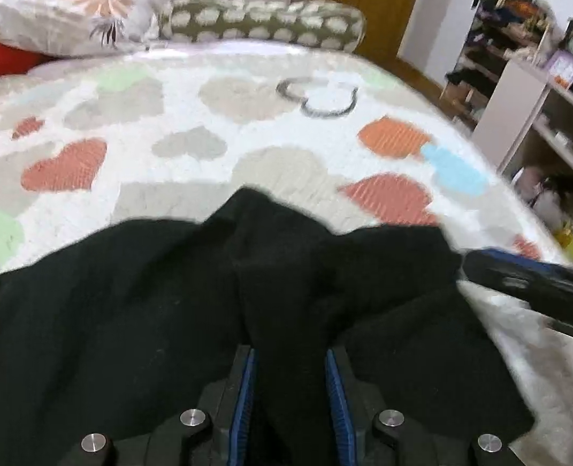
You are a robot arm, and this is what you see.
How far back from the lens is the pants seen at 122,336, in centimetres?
13.7 centimetres
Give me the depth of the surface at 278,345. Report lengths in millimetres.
140 millimetres
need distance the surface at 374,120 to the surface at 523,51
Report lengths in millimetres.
1806 millimetres
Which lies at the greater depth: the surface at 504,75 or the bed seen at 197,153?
the surface at 504,75
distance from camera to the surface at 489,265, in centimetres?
15.4 centimetres
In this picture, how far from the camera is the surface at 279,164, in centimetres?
29.2 centimetres
